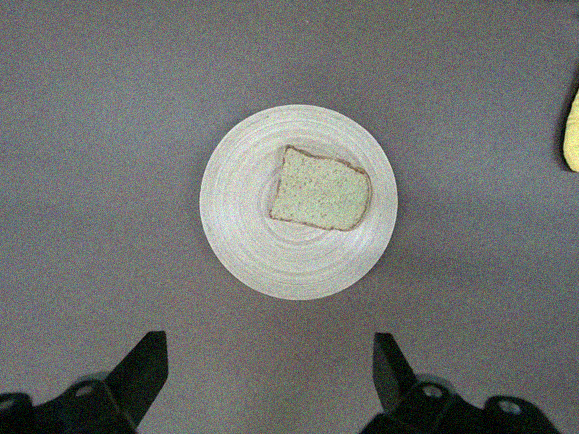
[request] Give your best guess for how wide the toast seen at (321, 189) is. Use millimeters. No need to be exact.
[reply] 144
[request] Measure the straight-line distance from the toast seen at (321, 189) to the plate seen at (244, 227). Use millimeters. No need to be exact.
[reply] 138
